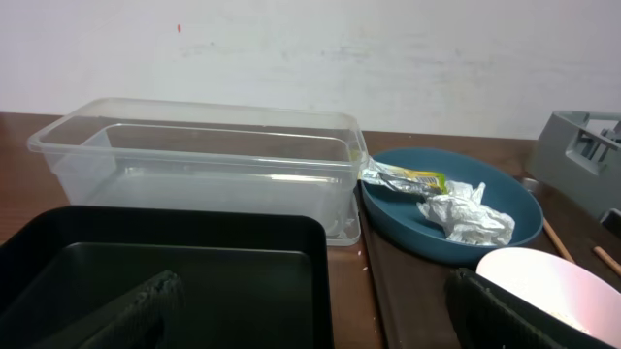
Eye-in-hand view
Query: In a 1x2 grid whose cells are indexed by decreasing x, which cell contains the chopstick @ (598, 250), column 1 or column 0?
Result: column 0
Query: Sliding the camera sideways to centre the chopstick @ (598, 250), which way should it move, left or right?
Result: right
Query: Which direction, left or right, would you tug the dark blue plate @ (417, 234) to get it nearer the middle of the image?
Result: left
Query: Cutting the print down the middle and keeping only the right piece, would you still have most of the dark blue plate @ (417, 234)?
Result: yes
